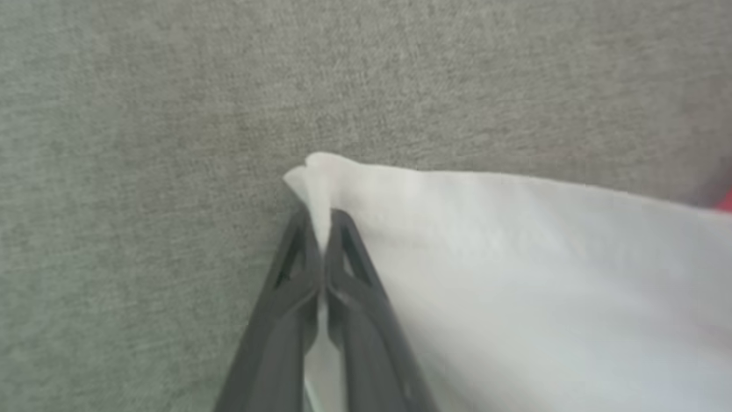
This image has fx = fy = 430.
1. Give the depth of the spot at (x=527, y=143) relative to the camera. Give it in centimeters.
11.0 cm
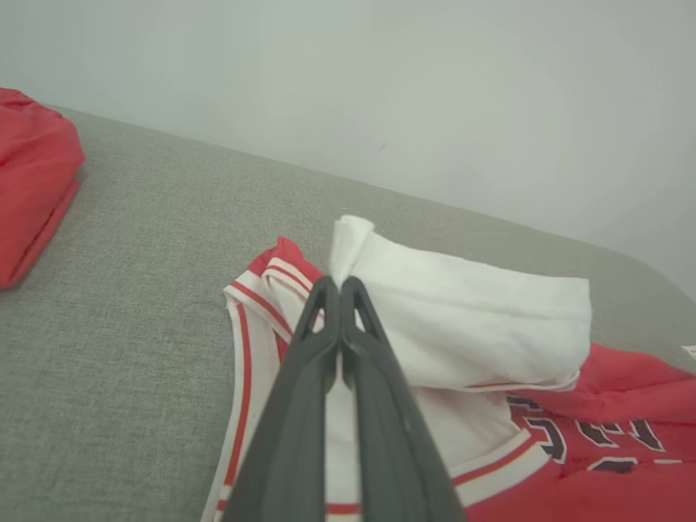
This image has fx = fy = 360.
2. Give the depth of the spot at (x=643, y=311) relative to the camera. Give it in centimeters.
41.8 cm
